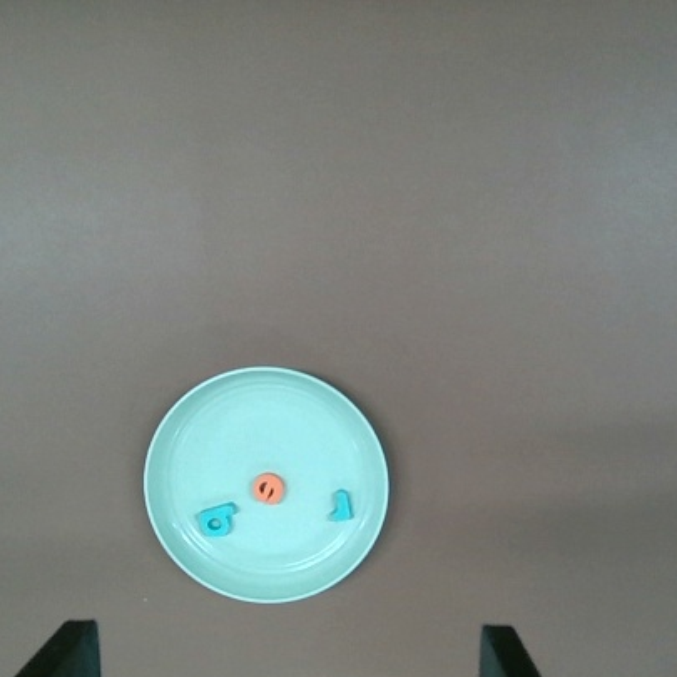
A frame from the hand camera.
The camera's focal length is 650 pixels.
**Question:** Would a ruler show the plate at <264, 467> as wider than 310 mm?
A. Yes
B. No
**Answer:** B.

**Question:** What's the camera's distance to the plate at <264, 467>?
A. 233 mm
B. 542 mm
C. 355 mm
D. 153 mm
**Answer:** B.

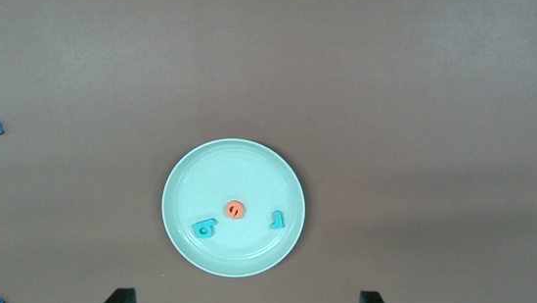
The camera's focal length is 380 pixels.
**Question:** Would a ruler show the blue plate at <231, 238> as wider than 150 mm?
A. No
B. Yes
**Answer:** B.

**Question:** What's the camera's distance to the blue plate at <231, 238>?
A. 344 mm
B. 551 mm
**Answer:** B.

